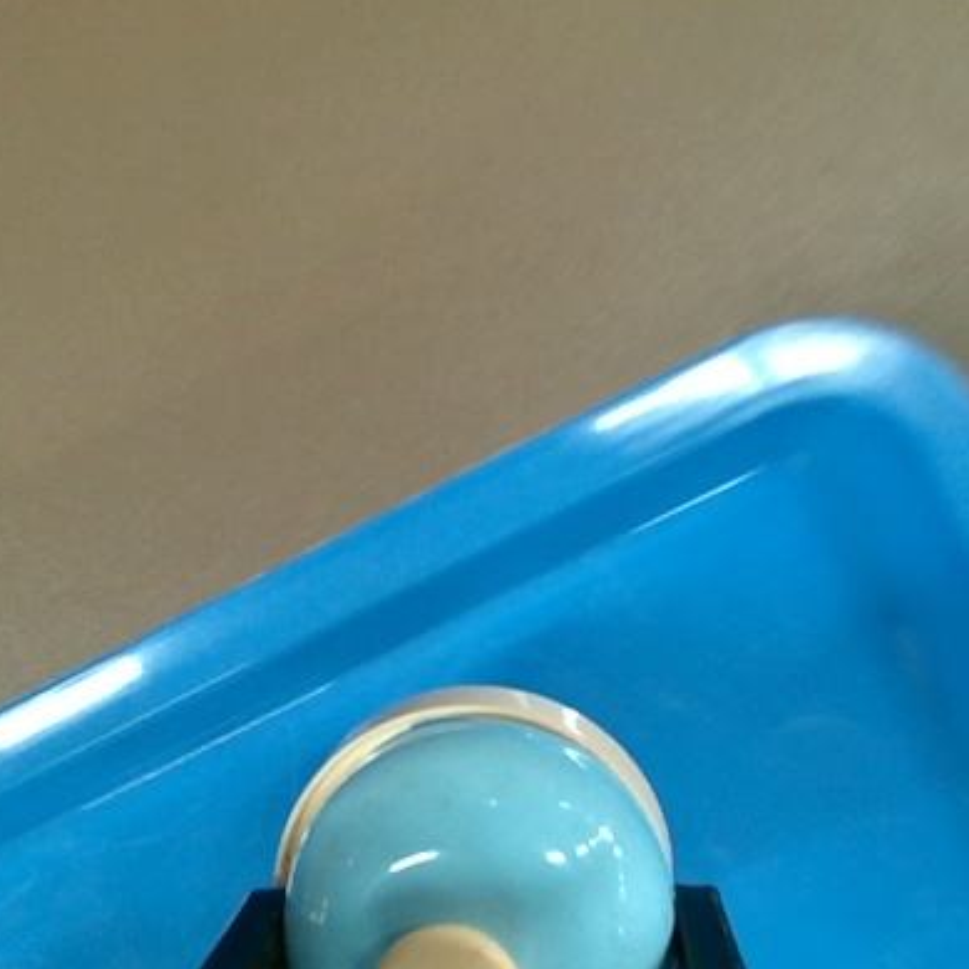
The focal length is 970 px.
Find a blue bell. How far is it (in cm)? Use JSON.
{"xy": [475, 935], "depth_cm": 12.5}
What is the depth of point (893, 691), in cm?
20.6
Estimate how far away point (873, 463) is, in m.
0.186
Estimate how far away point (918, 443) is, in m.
0.175
